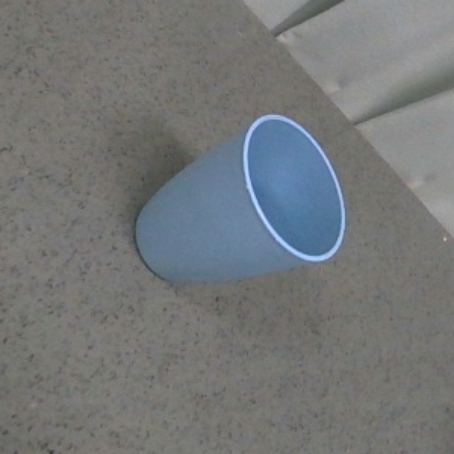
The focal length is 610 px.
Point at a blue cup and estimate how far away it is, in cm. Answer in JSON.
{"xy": [253, 209], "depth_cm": 28.3}
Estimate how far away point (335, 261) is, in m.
0.49
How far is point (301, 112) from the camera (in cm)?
55.2
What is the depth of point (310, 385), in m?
0.42
